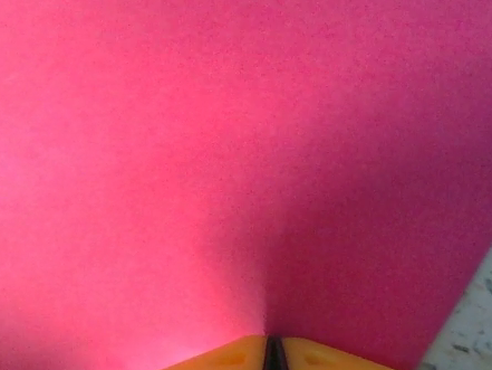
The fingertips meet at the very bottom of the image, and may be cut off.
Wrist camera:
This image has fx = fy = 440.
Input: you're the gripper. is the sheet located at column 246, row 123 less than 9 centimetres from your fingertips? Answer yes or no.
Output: yes
